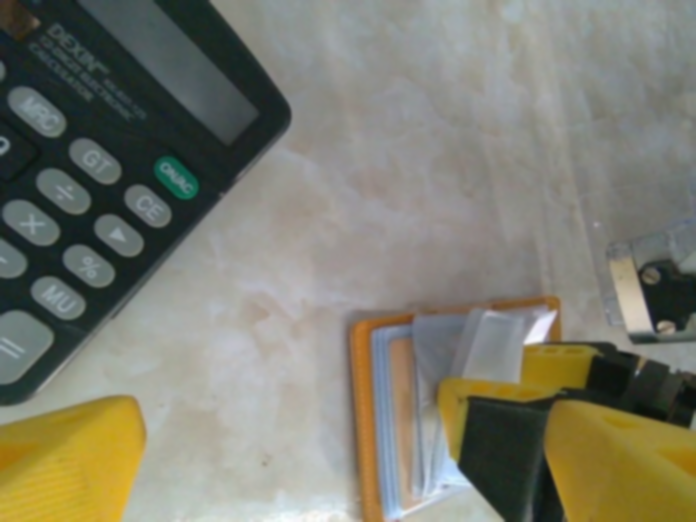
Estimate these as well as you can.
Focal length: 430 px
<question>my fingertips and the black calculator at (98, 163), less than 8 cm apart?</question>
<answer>no</answer>
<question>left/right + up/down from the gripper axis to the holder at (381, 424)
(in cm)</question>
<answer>right 2 cm / down 9 cm</answer>
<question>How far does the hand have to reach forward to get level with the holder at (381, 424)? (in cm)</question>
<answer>around 9 cm</answer>
